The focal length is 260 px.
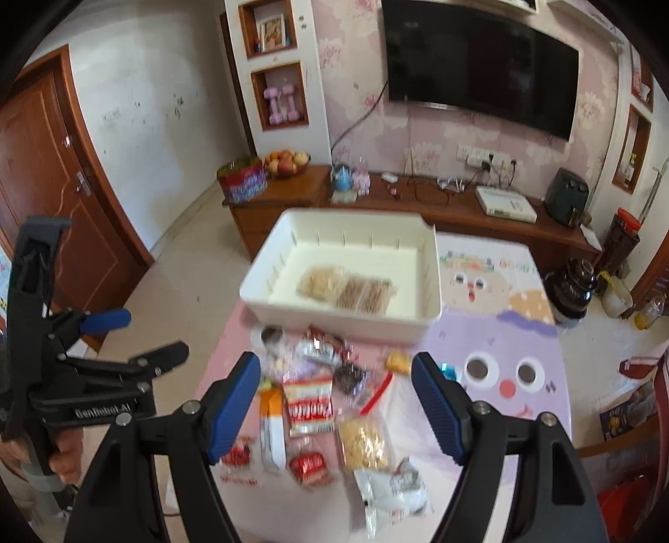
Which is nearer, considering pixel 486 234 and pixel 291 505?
pixel 291 505

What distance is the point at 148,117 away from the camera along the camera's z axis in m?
1.296

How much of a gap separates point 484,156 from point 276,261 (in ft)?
4.449

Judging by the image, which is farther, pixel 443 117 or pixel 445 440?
pixel 443 117

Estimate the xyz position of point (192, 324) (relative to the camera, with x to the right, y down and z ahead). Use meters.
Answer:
(-0.817, 0.209, 1.291)

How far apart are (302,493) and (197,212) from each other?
2488mm

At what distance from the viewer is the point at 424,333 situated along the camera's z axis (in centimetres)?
35.8

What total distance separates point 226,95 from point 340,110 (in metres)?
1.921

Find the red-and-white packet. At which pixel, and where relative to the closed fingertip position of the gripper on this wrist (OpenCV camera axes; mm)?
(309, 403), offset (-36, 121, 194)

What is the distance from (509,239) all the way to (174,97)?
277.2cm

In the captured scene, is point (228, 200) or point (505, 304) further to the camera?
point (228, 200)

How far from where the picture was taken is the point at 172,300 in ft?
4.700

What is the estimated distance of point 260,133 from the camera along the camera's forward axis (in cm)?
124.9

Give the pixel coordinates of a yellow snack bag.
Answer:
(361,442)

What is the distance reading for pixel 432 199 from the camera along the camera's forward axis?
120.1cm

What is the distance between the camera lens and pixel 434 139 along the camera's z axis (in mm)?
1172

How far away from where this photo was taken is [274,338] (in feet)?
1.426

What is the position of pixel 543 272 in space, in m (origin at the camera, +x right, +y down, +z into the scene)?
(1.247, -0.094, 1.158)

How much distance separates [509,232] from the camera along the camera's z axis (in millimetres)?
1058
